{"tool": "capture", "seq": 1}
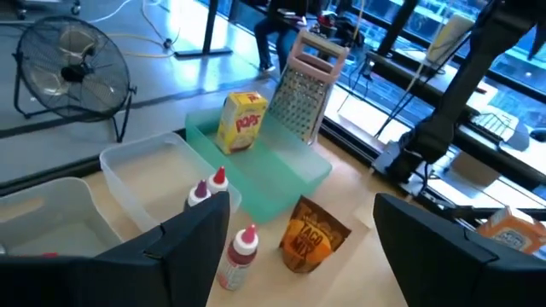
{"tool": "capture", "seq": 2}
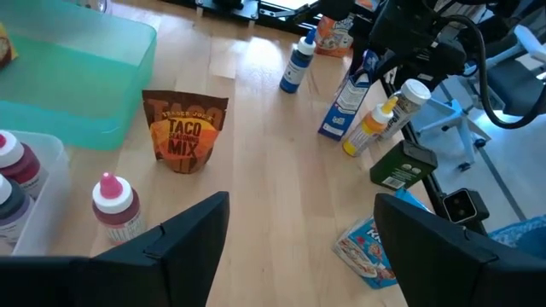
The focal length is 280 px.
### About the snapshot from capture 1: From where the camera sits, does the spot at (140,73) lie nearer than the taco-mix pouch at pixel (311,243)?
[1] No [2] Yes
1

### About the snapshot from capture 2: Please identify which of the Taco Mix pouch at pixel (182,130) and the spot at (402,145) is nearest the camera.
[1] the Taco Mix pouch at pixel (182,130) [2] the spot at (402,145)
1

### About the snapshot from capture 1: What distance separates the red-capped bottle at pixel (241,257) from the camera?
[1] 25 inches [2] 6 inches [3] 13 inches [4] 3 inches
3

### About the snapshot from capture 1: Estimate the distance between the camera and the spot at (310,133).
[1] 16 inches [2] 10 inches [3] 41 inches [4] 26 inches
4

